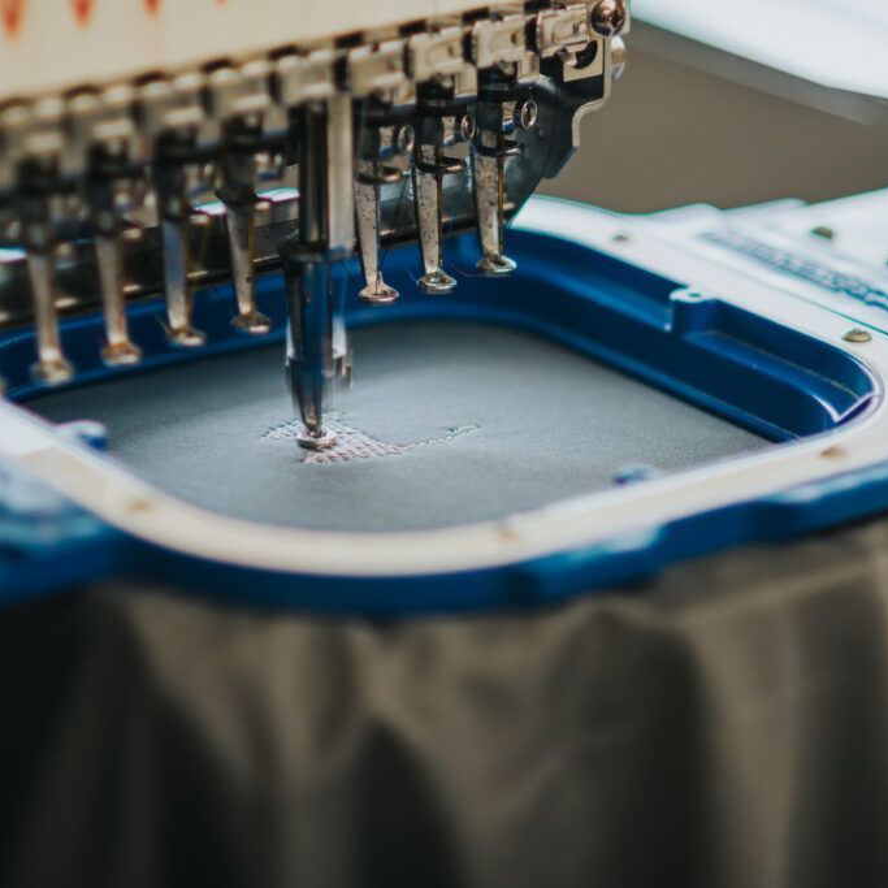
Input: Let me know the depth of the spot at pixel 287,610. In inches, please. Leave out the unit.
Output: 18.4
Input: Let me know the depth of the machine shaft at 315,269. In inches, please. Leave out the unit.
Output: 21.1
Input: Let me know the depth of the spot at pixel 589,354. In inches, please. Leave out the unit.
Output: 24.1
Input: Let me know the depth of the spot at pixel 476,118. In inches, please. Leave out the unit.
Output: 21.5
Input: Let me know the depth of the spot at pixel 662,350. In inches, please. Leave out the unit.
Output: 23.4
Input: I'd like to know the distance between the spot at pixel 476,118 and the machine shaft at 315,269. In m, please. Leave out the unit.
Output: 0.046
